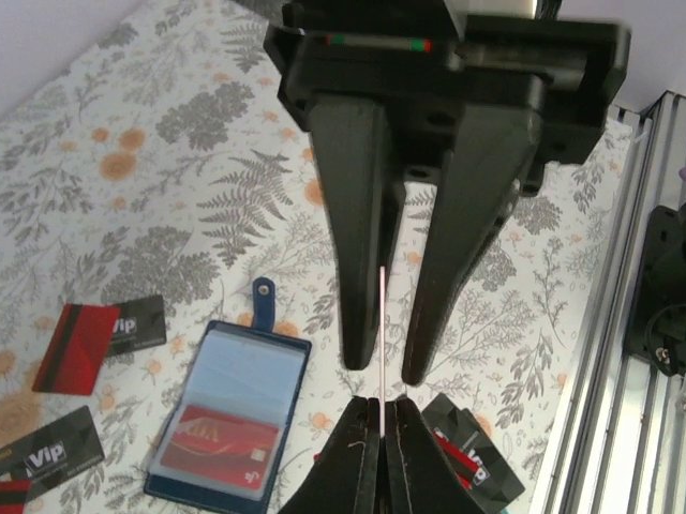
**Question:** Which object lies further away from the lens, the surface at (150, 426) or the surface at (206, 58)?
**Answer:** The surface at (206, 58)

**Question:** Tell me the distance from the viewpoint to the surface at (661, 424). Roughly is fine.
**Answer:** 42 cm

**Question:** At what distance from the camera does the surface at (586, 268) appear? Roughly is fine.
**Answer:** 50 cm

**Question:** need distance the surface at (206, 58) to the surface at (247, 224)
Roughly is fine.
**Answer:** 27 cm

